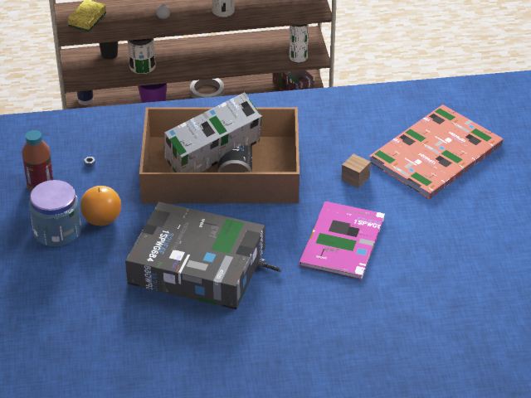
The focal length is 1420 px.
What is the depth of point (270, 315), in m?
2.490
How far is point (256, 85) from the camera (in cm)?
423.8
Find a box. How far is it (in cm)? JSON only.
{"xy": [196, 254], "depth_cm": 251.7}
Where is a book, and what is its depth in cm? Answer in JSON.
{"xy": [342, 240], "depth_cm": 261.3}
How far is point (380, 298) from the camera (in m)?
2.519
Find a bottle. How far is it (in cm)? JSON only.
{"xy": [36, 160], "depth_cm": 267.0}
